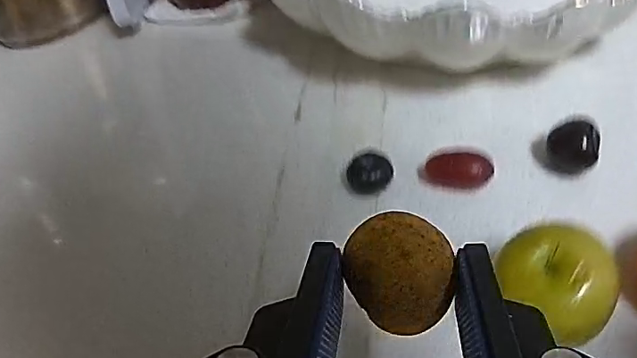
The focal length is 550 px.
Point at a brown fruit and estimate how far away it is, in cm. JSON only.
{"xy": [399, 272], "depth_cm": 11.2}
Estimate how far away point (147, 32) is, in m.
0.392
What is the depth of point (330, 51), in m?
0.354
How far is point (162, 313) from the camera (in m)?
0.212
